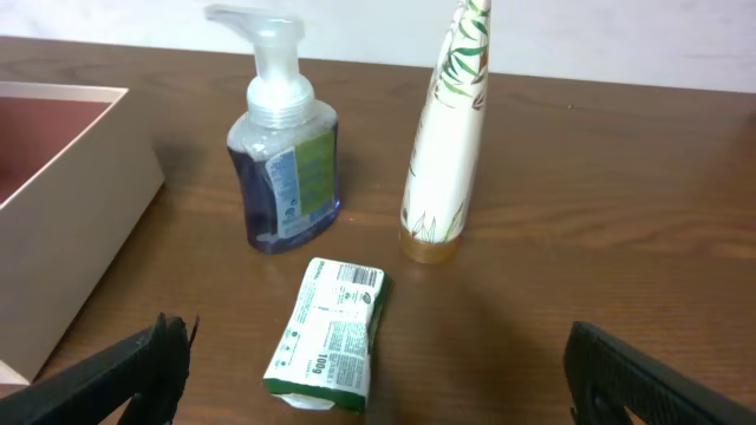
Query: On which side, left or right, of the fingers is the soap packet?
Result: Left.
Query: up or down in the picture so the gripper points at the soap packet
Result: Move down in the image.
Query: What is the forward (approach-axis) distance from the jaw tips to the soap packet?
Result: Around 7.3 cm to go.
